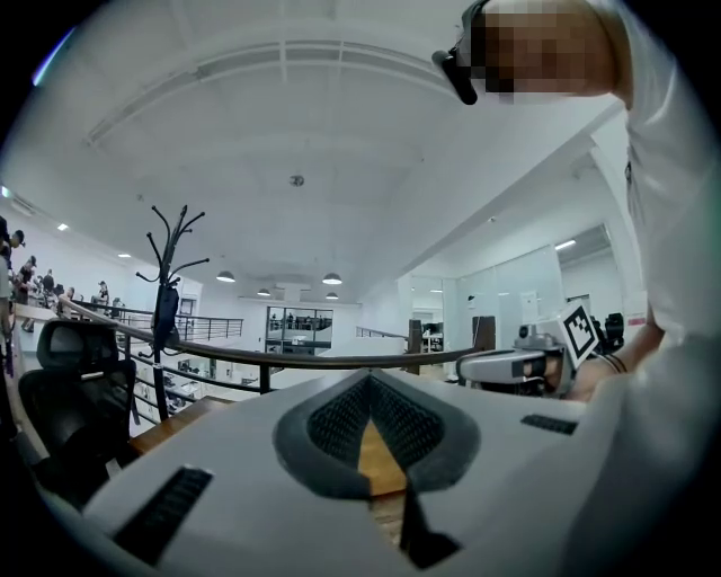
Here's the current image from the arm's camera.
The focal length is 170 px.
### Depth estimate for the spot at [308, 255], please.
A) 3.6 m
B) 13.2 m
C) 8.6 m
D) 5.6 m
D)

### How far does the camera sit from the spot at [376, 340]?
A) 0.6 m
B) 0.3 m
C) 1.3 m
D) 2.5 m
D)

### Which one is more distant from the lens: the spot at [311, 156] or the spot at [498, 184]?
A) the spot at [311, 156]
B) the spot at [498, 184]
A)

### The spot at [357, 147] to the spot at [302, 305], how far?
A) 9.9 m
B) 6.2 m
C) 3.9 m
B)

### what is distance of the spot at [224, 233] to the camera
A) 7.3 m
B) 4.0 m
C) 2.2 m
B)

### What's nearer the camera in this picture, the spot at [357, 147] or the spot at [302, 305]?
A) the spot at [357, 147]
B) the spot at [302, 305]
A)

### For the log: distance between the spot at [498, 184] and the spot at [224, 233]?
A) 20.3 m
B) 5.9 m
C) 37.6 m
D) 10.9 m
B)

